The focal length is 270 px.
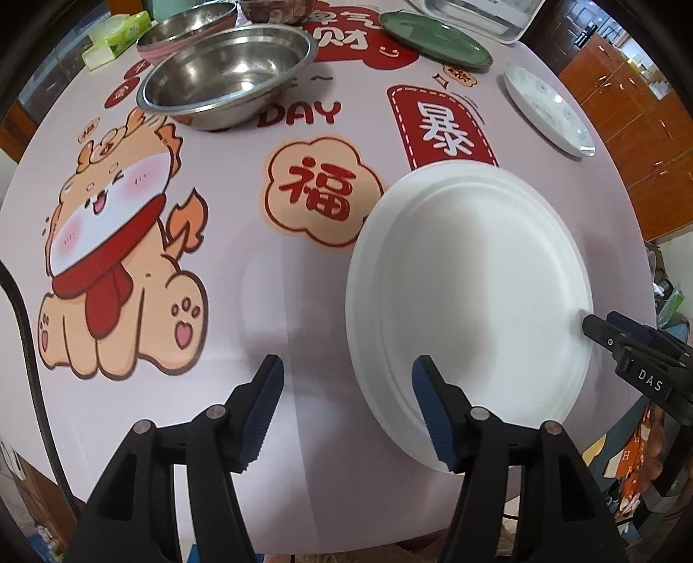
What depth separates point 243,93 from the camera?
123 millimetres

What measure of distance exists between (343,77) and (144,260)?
24.0cm

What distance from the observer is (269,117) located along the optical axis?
7.02 inches

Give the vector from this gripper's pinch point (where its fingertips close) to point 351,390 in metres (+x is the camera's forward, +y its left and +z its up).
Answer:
(0.019, -0.004, -0.022)

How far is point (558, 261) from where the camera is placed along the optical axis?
179mm

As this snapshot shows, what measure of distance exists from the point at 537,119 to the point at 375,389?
349 millimetres

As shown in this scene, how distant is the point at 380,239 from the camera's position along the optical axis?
149mm

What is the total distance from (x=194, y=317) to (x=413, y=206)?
0.502 ft

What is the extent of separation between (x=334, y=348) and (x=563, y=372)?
0.195 meters

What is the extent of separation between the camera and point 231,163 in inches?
6.56

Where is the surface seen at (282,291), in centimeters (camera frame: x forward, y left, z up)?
(15.5, 3.7, 0.2)

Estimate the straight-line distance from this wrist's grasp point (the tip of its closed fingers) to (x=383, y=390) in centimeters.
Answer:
2.7

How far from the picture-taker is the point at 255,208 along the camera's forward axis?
0.162 meters

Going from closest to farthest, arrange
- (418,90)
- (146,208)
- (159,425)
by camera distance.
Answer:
(159,425) < (146,208) < (418,90)

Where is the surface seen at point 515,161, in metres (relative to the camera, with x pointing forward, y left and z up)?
(0.206, -0.173, 0.135)

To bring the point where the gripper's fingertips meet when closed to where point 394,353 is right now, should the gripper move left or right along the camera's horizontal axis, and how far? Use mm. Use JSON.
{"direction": "right", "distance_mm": 30}

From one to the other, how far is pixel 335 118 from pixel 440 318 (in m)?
0.176

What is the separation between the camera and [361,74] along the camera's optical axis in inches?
7.98

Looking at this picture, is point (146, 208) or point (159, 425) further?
point (146, 208)

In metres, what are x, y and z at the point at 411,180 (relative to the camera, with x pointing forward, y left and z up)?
(0.159, -0.044, 0.074)

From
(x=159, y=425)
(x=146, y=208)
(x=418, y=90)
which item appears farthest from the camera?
(x=418, y=90)

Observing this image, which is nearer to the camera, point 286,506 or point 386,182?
point 286,506

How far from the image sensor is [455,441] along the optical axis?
64mm

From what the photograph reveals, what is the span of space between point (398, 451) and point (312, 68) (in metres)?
0.339

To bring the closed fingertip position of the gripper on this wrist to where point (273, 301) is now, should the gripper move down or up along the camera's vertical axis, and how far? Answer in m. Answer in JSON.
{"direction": "up", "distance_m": 0.030}

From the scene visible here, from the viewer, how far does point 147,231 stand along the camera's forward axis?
0.150m
